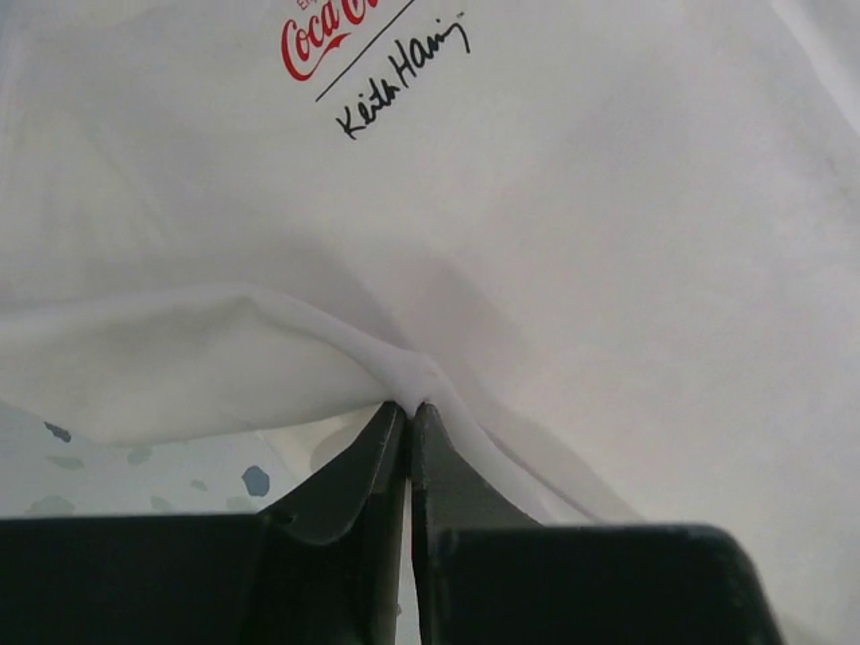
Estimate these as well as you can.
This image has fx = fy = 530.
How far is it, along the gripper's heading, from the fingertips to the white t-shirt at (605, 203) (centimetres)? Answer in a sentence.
The forward distance from the fingertips along the gripper's axis to the white t-shirt at (605, 203) is 11 centimetres.
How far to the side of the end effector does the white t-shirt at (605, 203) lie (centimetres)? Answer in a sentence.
The left/right displacement of the white t-shirt at (605, 203) relative to the tool tip is 8 centimetres to the right.
